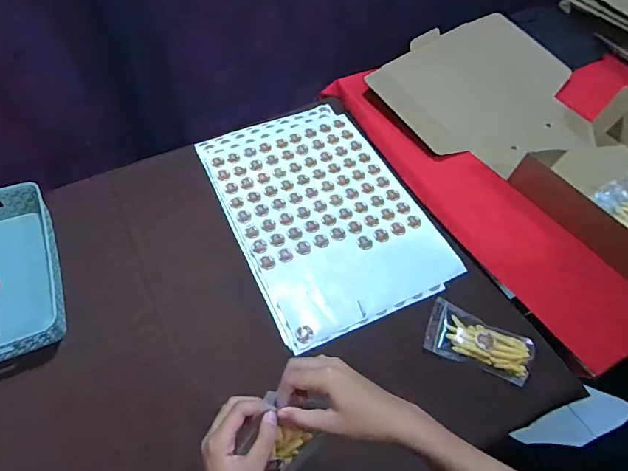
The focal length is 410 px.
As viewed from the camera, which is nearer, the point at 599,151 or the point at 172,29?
the point at 172,29

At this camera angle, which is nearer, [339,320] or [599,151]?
[339,320]

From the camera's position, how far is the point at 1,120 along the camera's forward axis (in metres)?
0.662

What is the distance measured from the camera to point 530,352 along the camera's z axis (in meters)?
0.732

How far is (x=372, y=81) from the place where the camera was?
95.4 cm

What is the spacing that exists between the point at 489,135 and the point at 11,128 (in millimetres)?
989

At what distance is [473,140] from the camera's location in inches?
39.51

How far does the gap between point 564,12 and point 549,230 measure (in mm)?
738

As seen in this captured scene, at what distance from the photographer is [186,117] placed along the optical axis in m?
0.862

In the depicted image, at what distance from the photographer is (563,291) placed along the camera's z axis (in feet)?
2.753

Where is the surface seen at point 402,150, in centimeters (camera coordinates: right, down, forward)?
(19.2, -18.7, 93.0)

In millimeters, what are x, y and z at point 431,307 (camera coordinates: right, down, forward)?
(202, 126, 743)

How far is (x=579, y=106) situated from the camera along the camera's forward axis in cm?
132.4

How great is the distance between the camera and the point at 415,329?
736 mm

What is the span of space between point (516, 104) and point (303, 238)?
0.610 metres

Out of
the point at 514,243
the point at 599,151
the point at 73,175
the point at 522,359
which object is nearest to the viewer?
the point at 522,359

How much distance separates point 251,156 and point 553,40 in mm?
985

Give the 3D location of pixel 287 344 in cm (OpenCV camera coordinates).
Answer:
(-4.8, 18.8, 70.9)

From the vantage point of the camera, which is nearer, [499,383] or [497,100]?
[499,383]

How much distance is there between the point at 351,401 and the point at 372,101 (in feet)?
2.430

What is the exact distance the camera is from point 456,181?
908 millimetres

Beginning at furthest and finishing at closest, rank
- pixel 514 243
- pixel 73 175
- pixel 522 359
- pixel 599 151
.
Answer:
pixel 599 151 > pixel 514 243 > pixel 73 175 > pixel 522 359

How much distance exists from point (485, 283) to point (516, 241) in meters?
0.132
